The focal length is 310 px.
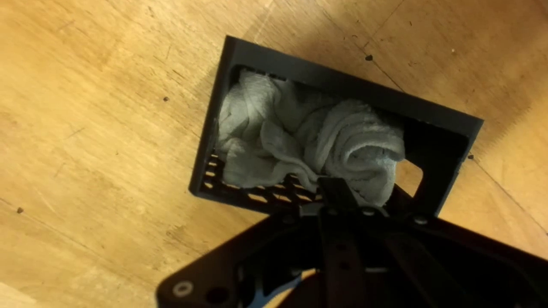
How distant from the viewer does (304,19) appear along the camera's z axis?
26.1 cm

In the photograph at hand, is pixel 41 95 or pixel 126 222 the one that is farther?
pixel 126 222

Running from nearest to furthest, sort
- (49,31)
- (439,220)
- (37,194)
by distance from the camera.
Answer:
1. (439,220)
2. (49,31)
3. (37,194)

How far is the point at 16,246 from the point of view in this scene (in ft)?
0.963

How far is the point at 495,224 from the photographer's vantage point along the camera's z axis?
338 millimetres

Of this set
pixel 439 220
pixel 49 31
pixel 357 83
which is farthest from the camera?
pixel 49 31

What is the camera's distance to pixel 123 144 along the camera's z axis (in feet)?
0.905

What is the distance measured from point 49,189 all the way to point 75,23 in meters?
0.146

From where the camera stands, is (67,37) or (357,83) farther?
(67,37)

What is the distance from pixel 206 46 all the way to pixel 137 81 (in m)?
0.065

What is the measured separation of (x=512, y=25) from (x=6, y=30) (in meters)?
0.418

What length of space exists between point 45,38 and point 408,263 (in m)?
0.296

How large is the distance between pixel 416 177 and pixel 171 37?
10.27 inches

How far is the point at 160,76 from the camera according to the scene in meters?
0.263

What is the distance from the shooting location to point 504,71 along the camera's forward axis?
289 mm

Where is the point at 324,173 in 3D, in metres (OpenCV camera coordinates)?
(0.031, 0.011, 0.201)

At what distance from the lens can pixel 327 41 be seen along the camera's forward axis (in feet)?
0.876

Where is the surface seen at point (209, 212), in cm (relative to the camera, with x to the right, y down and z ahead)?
(-6.3, 5.5, 30.2)

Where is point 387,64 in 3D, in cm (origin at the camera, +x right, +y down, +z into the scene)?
(9.9, -8.1, 27.7)

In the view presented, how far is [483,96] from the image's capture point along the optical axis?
294mm

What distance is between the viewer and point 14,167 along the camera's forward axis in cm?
27.3

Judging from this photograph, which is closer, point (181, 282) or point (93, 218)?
point (181, 282)

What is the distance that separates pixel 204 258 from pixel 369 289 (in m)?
0.050
